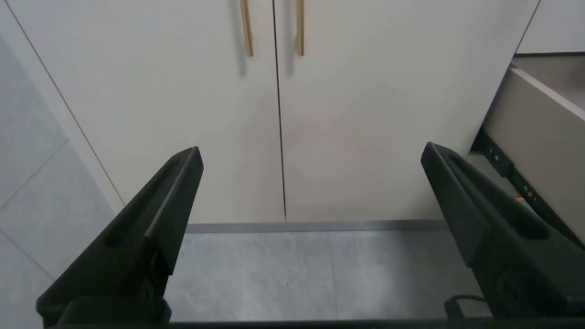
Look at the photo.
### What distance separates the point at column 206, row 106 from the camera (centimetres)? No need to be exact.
Roughly 58 cm

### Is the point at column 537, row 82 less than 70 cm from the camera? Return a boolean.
True

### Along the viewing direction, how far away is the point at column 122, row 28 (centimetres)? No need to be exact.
Roughly 48 cm

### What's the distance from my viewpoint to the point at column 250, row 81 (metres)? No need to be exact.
Roughly 0.55 m

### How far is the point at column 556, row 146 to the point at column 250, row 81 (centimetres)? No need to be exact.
Roughly 51 cm

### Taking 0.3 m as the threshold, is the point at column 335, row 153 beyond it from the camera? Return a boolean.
True

